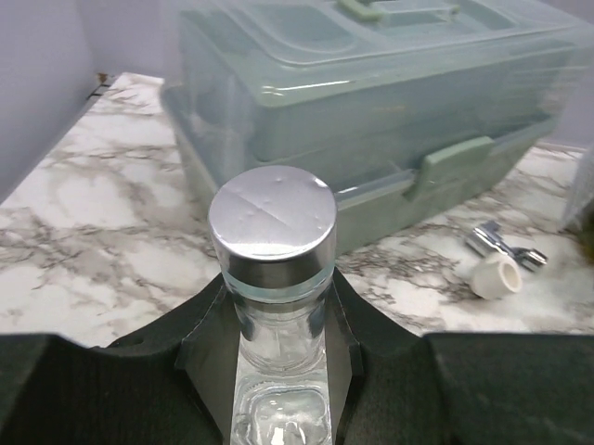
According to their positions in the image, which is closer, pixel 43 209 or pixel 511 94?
pixel 511 94

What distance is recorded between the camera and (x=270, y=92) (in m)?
0.211

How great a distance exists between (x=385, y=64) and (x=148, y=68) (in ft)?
1.600

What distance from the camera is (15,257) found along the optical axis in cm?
34.9

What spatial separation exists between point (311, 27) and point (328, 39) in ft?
0.070

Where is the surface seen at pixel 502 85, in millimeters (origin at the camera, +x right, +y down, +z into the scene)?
(183, -128, 326)

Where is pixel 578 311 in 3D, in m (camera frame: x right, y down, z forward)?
(0.306, 0.092, 0.394)

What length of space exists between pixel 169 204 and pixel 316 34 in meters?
0.252

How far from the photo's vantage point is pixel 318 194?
99 millimetres

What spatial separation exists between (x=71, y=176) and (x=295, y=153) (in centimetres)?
32.5

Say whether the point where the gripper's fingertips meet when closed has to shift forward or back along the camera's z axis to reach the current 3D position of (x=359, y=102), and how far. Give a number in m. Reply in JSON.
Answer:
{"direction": "forward", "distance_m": 0.096}

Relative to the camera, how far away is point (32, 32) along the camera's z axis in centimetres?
45.0

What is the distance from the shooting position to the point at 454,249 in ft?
1.408

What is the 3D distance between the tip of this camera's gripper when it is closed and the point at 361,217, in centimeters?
19.8

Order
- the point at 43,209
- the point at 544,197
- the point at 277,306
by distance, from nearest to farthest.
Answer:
the point at 277,306 → the point at 43,209 → the point at 544,197

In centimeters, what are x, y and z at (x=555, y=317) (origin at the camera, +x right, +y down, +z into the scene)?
(27.3, 9.7, 38.5)

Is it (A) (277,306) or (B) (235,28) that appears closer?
(A) (277,306)

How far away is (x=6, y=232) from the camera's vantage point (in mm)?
366

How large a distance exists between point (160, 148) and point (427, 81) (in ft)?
1.148

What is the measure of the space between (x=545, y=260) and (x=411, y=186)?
209 millimetres

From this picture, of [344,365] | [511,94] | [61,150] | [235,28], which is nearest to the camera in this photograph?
[344,365]

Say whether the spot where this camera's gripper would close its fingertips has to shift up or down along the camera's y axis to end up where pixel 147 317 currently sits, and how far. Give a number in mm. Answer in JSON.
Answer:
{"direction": "down", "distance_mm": 63}

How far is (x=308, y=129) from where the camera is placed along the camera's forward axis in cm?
23.6

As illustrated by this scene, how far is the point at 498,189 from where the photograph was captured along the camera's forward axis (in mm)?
517

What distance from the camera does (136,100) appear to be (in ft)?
1.782

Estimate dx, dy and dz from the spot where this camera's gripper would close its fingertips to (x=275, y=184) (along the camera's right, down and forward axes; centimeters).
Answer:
(0.0, -3.1, -4.9)

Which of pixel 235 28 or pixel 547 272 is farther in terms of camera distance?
pixel 547 272
